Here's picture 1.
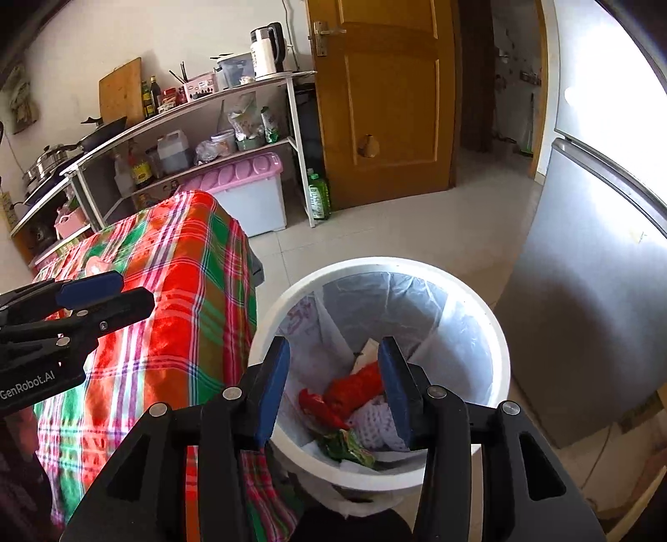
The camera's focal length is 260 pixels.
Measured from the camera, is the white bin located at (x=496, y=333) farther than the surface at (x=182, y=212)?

No.

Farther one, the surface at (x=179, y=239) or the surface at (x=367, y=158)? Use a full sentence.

Of the surface at (x=179, y=239) and the surface at (x=367, y=158), the one with the larger depth is the surface at (x=367, y=158).

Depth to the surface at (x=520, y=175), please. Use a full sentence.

The camera depth at the surface at (x=520, y=175) is 169.1 cm.

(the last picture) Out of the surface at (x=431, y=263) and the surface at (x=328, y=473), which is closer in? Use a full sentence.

For the surface at (x=431, y=263) versus the surface at (x=328, y=473), closer to the camera is the surface at (x=328, y=473).

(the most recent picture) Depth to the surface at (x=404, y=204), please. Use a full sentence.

The surface at (x=404, y=204) has a depth from the camera of 131.7 cm.

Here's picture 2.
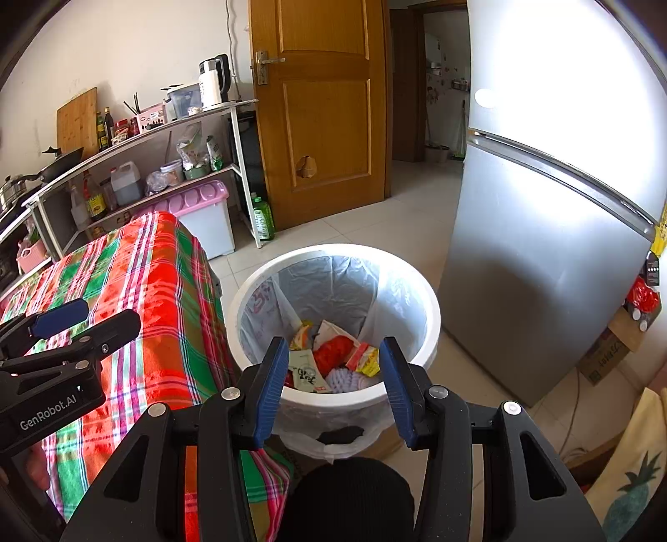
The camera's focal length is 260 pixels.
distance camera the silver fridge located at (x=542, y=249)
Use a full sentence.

The silver fridge located at (x=542, y=249) lies at roughly 38.8 cm from the camera.

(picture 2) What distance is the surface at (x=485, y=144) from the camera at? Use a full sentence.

The z-distance from the camera to the surface at (x=485, y=144) is 43.6 cm.

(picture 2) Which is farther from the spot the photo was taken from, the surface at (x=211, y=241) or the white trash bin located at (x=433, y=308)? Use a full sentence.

In terms of distance to the camera, between the surface at (x=211, y=241) and the white trash bin located at (x=433, y=308) the larger belongs to the surface at (x=211, y=241).

